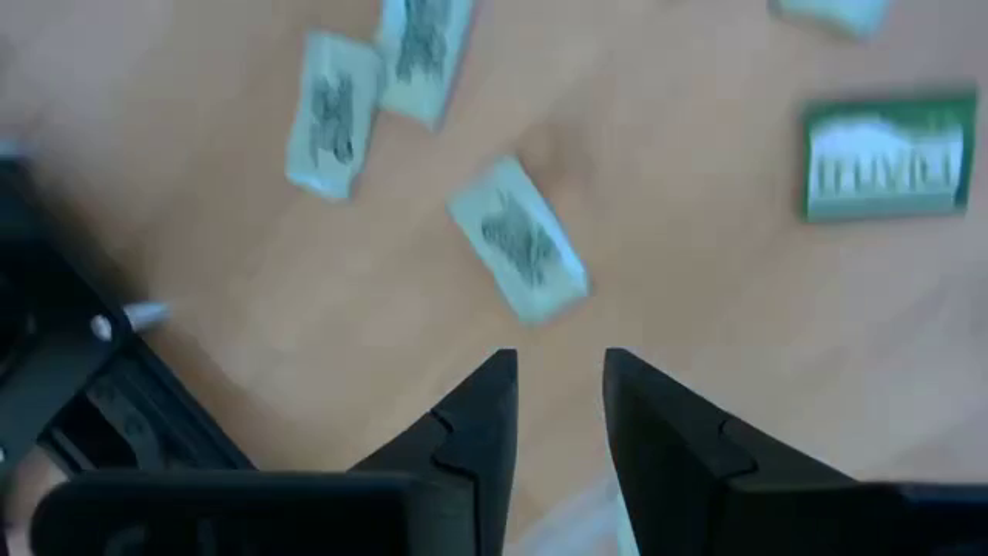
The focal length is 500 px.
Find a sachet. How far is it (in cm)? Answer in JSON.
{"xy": [517, 240], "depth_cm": 20.4}
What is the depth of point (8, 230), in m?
0.224
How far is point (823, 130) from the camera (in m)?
0.171
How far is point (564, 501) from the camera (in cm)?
22.5
